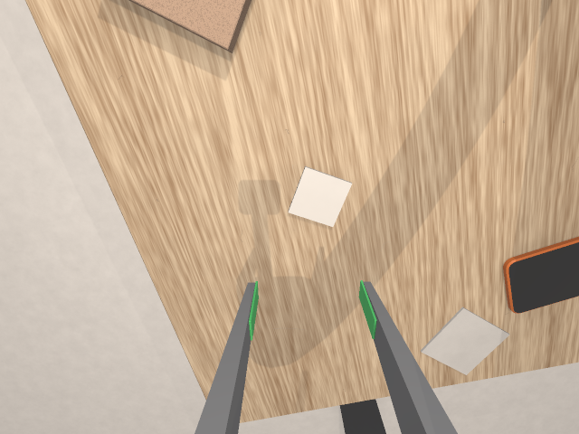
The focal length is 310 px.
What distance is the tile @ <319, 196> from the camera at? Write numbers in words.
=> Thirty-one centimetres.
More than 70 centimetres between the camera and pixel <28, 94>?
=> Yep.
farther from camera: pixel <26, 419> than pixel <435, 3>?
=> Yep.
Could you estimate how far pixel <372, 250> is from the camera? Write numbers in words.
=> Thirty-four centimetres.
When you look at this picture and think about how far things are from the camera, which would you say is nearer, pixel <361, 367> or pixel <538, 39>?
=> Pixel <538, 39>.
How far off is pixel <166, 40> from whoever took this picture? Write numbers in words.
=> Twenty-seven centimetres.
